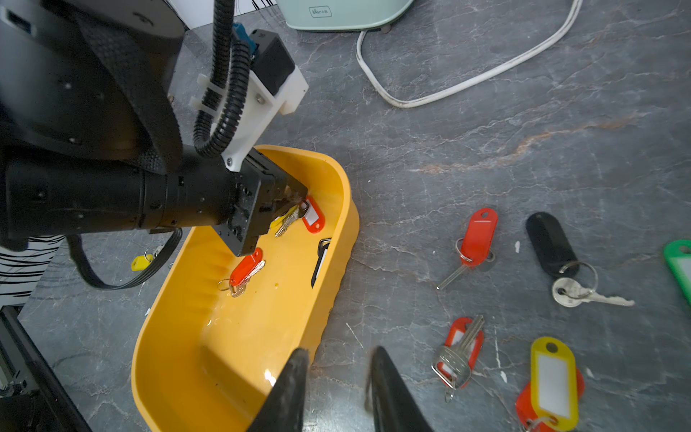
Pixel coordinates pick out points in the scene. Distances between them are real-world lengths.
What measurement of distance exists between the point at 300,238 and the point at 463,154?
7.36 inches

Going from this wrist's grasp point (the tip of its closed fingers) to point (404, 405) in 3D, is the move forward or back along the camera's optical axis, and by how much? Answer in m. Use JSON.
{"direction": "back", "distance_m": 0.031}

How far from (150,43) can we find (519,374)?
0.904 ft

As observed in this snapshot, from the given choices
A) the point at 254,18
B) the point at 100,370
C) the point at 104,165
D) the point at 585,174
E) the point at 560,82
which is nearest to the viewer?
the point at 104,165

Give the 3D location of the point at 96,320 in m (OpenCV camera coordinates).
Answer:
(-0.368, 0.151, 0.367)

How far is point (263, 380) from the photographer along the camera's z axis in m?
0.234

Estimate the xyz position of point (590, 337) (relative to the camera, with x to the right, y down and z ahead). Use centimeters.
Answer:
(16.7, 7.6, 16.0)

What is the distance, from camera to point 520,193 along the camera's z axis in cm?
20.6

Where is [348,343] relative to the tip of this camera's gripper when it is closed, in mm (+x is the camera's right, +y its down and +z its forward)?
(8, 57, 122)

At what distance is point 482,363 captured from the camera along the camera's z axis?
17.7 cm

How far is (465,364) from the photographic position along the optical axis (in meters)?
0.179

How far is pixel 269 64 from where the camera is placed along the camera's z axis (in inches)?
6.90

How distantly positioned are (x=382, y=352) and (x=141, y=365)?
0.249 metres

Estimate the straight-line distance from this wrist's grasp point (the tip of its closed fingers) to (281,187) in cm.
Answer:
12.8

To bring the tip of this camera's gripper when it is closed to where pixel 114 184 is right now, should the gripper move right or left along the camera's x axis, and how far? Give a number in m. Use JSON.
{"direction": "left", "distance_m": 0.120}

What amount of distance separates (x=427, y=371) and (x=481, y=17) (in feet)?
1.184

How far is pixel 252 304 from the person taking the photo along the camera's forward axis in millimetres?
268

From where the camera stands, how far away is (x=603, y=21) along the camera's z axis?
229mm

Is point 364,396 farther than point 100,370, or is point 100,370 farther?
point 100,370

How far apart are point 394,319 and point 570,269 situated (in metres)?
0.132

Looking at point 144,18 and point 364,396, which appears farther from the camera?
point 364,396

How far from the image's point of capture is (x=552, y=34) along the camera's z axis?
0.244m

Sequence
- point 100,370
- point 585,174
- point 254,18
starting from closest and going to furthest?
point 585,174, point 100,370, point 254,18

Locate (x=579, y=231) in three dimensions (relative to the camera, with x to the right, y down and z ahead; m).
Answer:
(0.181, 0.012, 0.182)

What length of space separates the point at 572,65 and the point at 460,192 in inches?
6.03

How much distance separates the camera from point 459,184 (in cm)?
22.9
